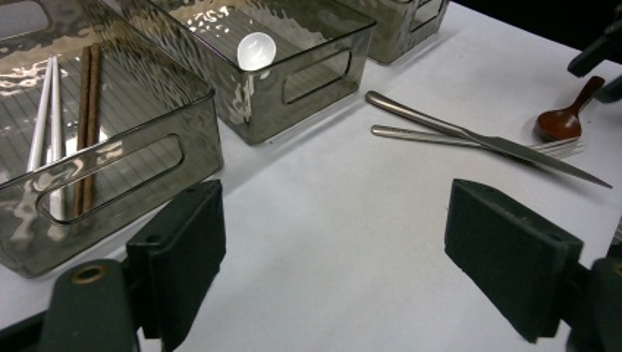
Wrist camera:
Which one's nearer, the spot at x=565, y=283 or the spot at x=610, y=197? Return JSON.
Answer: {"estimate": "spot at x=565, y=283"}
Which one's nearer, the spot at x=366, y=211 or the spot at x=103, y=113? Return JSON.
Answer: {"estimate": "spot at x=366, y=211"}
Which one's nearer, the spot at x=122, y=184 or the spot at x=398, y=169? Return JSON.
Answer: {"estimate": "spot at x=122, y=184"}
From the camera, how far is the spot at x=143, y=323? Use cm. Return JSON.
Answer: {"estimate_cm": 6.7}
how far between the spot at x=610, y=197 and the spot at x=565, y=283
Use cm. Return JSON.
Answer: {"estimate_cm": 30.8}
